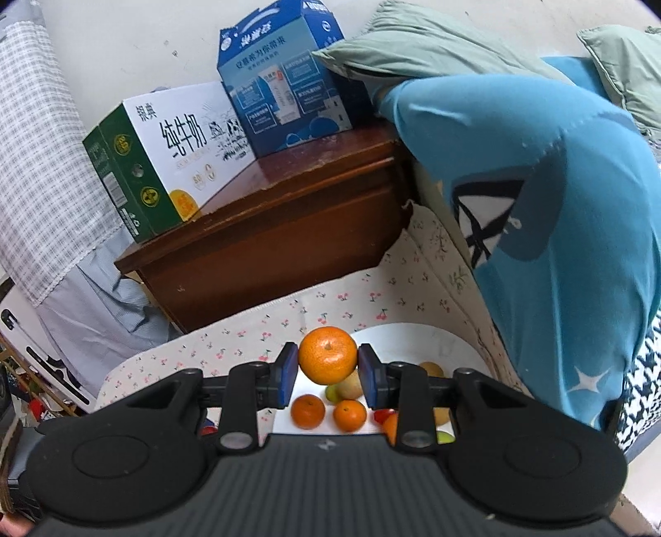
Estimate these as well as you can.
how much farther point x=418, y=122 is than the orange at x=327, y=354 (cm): 9.4
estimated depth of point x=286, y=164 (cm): 43.3
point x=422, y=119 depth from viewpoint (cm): 21.6
